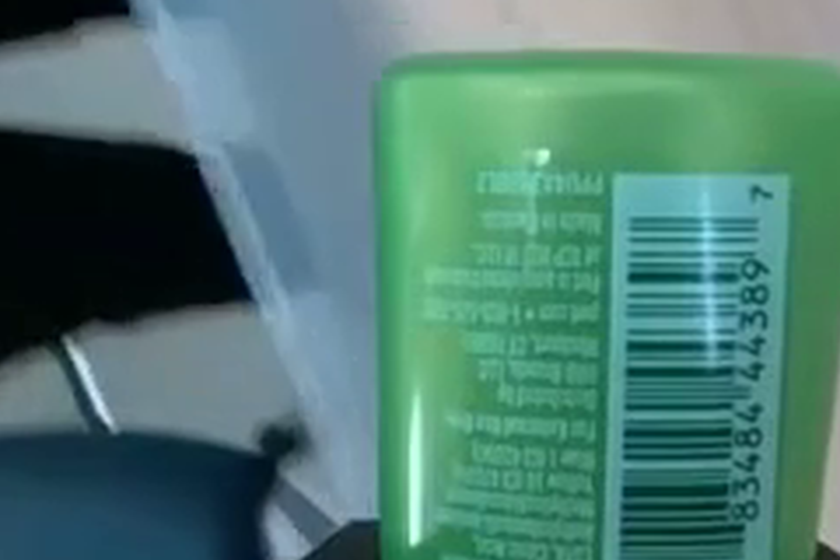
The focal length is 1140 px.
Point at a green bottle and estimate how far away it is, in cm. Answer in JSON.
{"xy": [617, 187], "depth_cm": 7.8}
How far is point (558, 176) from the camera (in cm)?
7.8
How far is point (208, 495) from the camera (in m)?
0.820
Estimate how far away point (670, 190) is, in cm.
7.8
